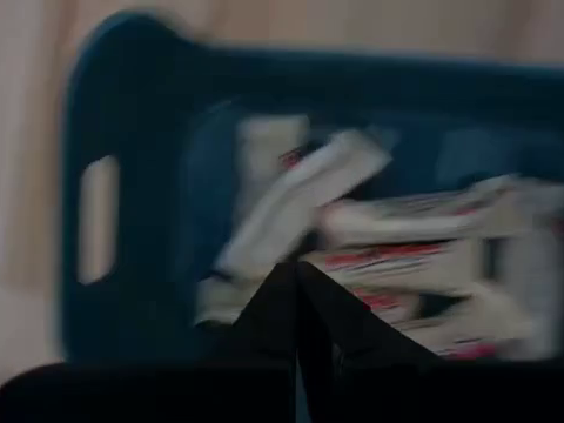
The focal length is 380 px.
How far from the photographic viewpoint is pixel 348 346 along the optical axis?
6.2 centimetres

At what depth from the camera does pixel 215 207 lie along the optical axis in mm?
191

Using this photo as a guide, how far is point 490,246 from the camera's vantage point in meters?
0.177

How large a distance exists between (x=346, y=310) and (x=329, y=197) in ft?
0.345

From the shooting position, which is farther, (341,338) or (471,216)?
(471,216)

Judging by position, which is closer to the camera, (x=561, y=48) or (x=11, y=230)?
(x=561, y=48)

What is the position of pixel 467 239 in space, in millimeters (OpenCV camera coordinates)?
(82, 12, 176)

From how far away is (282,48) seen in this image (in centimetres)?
18.2

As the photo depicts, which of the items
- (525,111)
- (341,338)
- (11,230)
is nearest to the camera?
(341,338)

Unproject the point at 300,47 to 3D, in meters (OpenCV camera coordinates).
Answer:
(0.008, -0.078, 0.181)

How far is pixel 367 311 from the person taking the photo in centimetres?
7.5

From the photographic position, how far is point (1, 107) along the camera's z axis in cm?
20.3

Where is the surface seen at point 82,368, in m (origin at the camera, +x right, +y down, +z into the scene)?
(-0.019, 0.015, 0.034)

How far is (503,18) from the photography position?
171mm

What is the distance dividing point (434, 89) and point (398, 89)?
0.014 meters

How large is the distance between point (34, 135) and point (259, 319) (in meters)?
0.199

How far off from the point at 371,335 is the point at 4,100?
23.5 centimetres

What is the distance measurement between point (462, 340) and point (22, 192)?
24.6 centimetres

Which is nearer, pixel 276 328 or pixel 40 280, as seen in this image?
pixel 276 328

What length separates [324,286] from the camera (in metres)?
0.088

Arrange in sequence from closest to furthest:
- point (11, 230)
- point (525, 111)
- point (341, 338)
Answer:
point (341, 338), point (525, 111), point (11, 230)

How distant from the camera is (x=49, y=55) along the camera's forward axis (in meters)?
0.195

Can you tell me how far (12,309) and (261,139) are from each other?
0.615 ft
